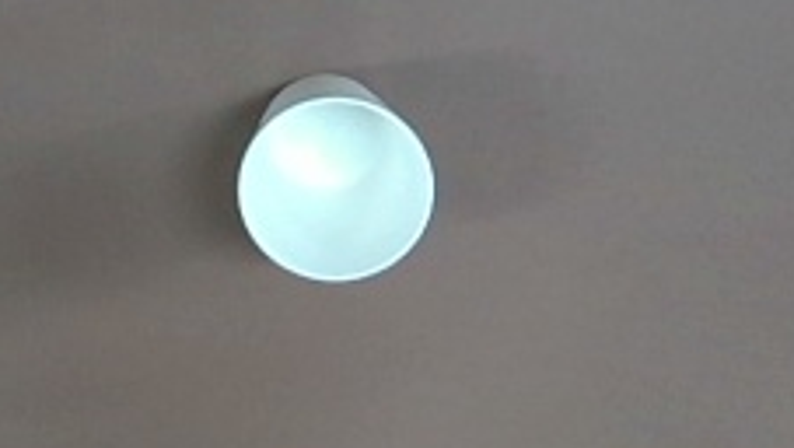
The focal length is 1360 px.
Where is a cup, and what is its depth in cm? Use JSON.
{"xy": [334, 180], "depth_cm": 55.9}
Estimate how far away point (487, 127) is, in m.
0.611
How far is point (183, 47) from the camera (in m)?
0.603
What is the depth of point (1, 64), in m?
0.606
